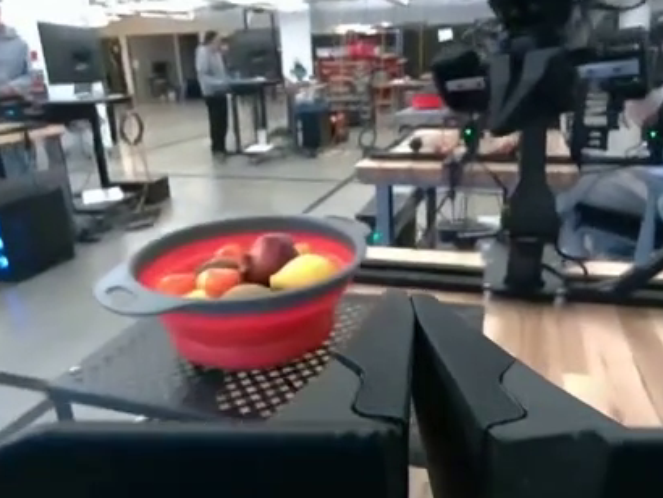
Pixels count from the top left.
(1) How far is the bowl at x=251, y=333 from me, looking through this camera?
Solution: 37.2 centimetres, roughly.
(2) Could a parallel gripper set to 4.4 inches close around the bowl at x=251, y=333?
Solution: no
